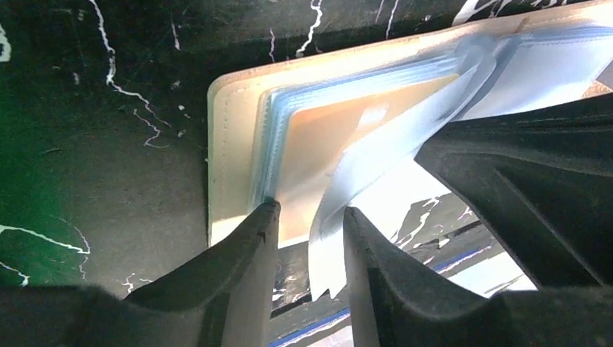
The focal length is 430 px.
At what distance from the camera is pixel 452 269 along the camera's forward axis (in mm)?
429

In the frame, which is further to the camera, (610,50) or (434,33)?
(610,50)

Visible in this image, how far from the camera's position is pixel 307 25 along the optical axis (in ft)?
0.332

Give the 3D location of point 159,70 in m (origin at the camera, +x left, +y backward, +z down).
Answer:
(0.032, -0.093, -0.022)

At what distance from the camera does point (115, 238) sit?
13.7 centimetres

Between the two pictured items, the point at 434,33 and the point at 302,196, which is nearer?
the point at 434,33

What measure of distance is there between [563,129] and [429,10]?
50 mm

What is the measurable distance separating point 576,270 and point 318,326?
0.859ft

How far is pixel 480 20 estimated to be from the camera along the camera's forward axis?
0.125 m

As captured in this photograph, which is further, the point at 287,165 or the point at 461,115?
the point at 461,115

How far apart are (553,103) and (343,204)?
96 millimetres

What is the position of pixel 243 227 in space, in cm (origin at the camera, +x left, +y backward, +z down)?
(1.7, -11.9, 1.5)

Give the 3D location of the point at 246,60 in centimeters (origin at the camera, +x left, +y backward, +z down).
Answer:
(1.4, -10.2, -2.7)

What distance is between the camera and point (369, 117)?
12.9 centimetres

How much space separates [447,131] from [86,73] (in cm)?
11.4

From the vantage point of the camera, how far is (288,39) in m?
0.102

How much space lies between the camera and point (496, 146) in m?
0.131

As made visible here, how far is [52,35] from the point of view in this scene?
7.7 cm

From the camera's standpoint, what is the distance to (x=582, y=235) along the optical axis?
0.404 ft

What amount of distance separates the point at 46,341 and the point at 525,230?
0.144m

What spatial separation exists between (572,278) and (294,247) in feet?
0.386
